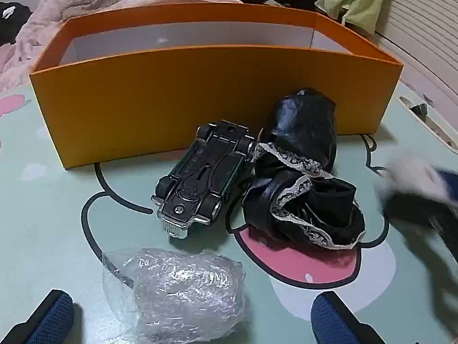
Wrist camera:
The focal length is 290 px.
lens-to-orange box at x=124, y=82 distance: 4.8 inches
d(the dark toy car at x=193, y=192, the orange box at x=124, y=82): 2.4 inches
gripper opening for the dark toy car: 1.1 inches
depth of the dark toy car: 4.7 inches
